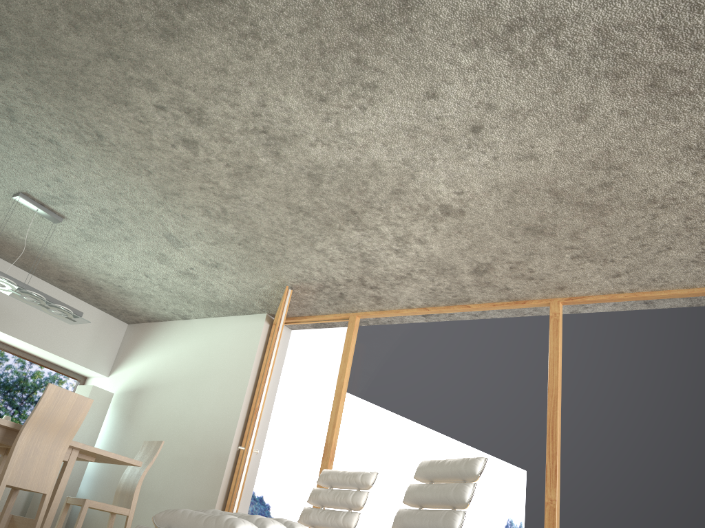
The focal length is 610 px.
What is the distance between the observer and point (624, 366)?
429 cm

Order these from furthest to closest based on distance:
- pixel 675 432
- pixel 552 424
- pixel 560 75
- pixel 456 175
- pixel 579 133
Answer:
pixel 552 424
pixel 675 432
pixel 456 175
pixel 579 133
pixel 560 75

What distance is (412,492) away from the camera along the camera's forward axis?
3.54 metres

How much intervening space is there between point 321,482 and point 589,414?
6.69ft

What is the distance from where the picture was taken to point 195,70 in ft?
10.6

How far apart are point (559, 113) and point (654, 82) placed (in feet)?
1.46

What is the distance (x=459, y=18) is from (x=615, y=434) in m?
2.98

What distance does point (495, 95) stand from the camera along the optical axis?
302 cm

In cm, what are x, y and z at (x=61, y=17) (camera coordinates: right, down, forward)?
(-147, -115, 308)

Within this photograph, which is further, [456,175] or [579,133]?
[456,175]

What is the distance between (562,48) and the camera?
269 centimetres

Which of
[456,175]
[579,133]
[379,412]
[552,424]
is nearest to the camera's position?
[579,133]

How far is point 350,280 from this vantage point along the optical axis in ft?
17.0

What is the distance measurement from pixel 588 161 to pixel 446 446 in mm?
2482

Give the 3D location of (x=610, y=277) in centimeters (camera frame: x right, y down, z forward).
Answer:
(184, 23, 436)

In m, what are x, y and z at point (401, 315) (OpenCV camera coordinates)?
(0.44, 0.63, 5.51)

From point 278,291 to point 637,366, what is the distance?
10.0ft

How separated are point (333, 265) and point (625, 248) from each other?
2.19 m

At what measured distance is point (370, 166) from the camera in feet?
12.2

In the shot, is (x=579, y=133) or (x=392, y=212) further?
(x=392, y=212)

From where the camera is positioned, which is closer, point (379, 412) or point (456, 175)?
point (456, 175)

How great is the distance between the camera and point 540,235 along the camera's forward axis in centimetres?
404

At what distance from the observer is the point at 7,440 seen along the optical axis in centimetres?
403
